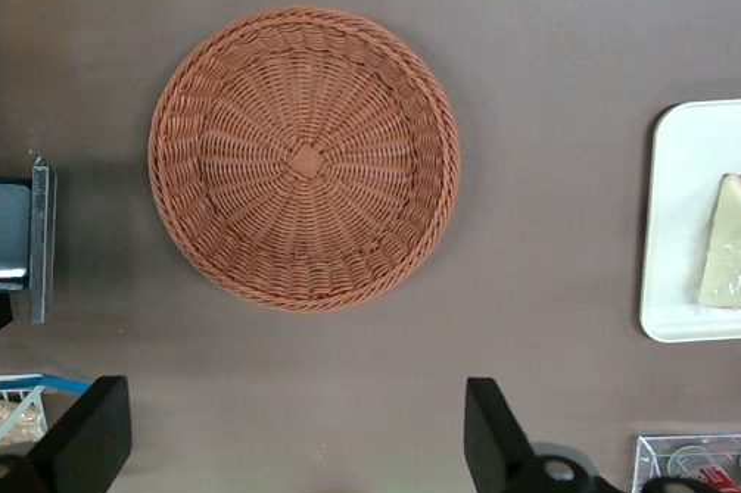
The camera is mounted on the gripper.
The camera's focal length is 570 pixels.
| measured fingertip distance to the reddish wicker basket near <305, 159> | 17 inches |
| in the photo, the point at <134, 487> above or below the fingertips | below |
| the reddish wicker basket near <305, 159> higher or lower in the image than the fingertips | higher |
